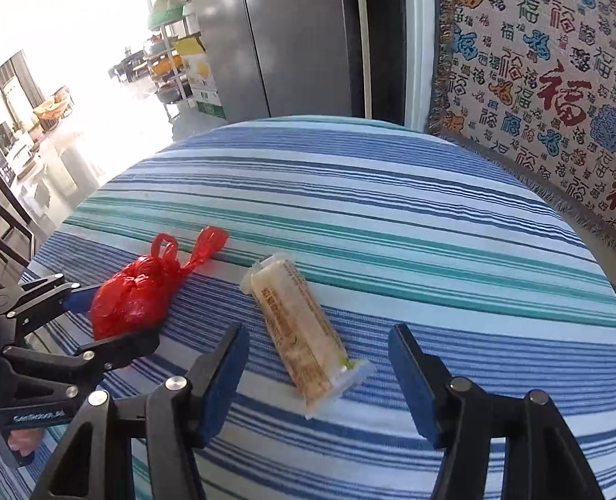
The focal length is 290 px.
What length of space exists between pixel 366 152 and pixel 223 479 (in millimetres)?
267

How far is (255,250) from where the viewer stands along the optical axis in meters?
0.192

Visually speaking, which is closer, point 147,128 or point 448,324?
point 448,324

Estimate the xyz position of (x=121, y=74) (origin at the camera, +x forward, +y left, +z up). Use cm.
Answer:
(222.2, 210.1, 193.7)

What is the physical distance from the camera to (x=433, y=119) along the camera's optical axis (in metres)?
0.618

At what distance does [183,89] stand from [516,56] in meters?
1.883

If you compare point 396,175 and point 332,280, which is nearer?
point 332,280

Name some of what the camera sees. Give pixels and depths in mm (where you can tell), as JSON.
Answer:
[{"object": "red bag", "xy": [133, 301]}, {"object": "round table", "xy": [414, 191], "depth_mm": 210}]

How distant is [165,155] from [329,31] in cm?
60.3

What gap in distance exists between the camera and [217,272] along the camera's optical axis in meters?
0.185

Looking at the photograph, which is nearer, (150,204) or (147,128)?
(150,204)

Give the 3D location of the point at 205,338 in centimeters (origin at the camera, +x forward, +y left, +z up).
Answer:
(15.6, 6.1, -5.2)

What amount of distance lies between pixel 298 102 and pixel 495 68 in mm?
642

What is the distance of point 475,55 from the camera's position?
16.50 inches

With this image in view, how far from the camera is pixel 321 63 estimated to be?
2.285 feet

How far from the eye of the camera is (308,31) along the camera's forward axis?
2.103 feet

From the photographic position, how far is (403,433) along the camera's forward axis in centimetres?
11.1

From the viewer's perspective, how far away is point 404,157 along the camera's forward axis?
237mm
